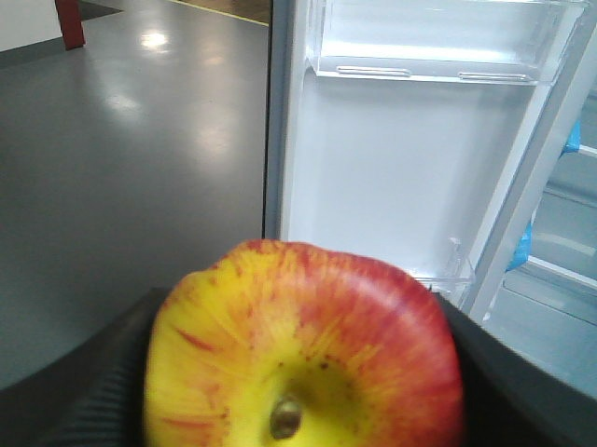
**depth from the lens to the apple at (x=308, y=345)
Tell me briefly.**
8.9 centimeters, roughly.

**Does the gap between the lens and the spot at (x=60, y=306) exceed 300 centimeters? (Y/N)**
N

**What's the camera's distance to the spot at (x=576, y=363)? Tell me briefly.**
Estimated at 122.0 centimeters.

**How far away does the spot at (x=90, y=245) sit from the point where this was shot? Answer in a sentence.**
It's 181.2 centimeters away.

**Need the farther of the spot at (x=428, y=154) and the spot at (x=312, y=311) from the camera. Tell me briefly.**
the spot at (x=428, y=154)

